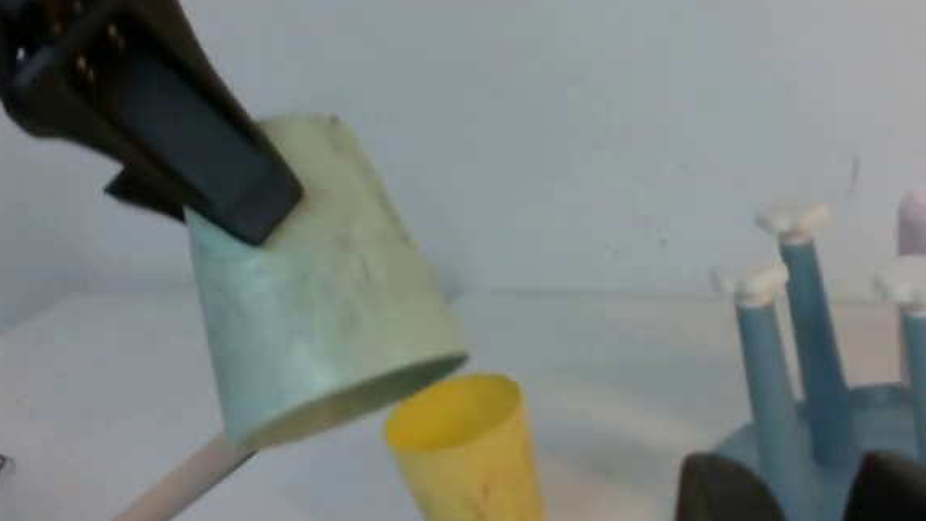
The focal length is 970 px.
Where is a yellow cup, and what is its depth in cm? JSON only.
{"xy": [470, 489], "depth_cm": 49.9}
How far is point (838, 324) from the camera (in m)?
0.65
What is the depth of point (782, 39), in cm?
64.2
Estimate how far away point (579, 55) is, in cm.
73.8
